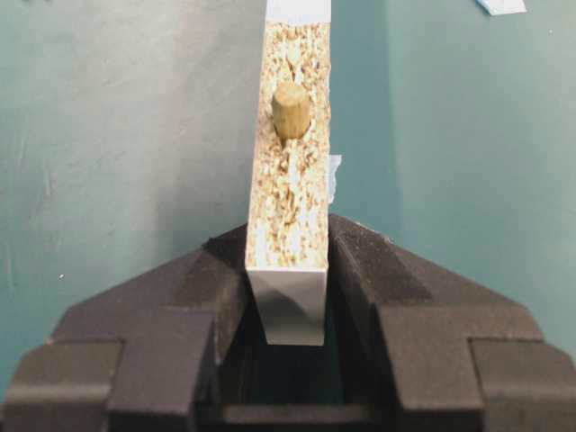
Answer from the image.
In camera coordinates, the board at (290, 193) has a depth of 12.3 cm.
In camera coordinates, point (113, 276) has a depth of 15.7 cm.
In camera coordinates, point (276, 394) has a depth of 13.8 cm.
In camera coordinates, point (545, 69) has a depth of 18.1 cm.
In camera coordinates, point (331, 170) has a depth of 16.8 cm.
